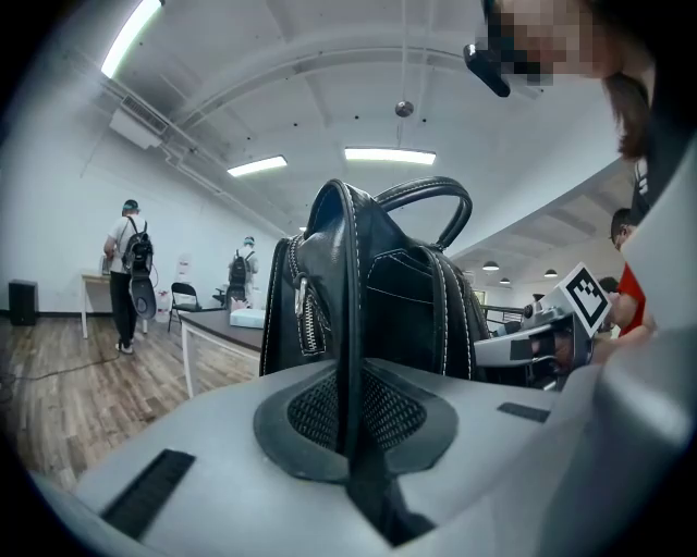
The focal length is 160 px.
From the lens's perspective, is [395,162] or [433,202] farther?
[433,202]

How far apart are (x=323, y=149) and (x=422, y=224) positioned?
4.45m

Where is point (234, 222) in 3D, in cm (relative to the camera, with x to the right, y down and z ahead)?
(-320.4, -153.0, 395.7)

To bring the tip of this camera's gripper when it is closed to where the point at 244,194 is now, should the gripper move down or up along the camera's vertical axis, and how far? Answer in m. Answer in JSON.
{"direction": "up", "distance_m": 2.248}

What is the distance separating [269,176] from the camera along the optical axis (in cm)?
377.9

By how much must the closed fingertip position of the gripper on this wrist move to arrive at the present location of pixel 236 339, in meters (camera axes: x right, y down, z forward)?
(-0.484, 0.217, 0.486)

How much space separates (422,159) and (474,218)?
211.9 cm

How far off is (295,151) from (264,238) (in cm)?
316.6

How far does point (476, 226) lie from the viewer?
2.84 m

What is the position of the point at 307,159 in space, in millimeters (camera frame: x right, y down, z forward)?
(-920, -2637, 3167)

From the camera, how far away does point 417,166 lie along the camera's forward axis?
301.0cm

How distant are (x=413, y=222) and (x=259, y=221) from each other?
5293 mm

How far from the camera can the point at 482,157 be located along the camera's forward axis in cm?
216.4

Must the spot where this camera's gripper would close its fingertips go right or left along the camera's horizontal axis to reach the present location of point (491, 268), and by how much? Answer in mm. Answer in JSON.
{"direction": "right", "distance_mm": 4413}

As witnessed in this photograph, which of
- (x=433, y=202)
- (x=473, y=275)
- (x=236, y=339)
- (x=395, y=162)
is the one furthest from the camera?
(x=473, y=275)

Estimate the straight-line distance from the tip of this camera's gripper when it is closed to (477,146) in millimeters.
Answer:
3763

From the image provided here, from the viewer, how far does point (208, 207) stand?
310.8 centimetres

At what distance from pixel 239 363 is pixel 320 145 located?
153.72 inches

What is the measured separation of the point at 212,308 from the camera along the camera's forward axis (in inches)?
137.42

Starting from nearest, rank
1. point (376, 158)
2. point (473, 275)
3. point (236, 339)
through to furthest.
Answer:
point (236, 339), point (376, 158), point (473, 275)

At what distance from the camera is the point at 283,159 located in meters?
2.10

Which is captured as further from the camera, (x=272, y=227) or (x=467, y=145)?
(x=272, y=227)

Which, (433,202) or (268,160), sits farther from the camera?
(433,202)

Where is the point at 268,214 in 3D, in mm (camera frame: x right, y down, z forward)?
(-2474, -1913, 4598)

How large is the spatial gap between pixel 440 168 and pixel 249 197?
15.554 ft

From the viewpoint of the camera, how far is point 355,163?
10.585ft

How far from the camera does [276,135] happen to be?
7.934 feet
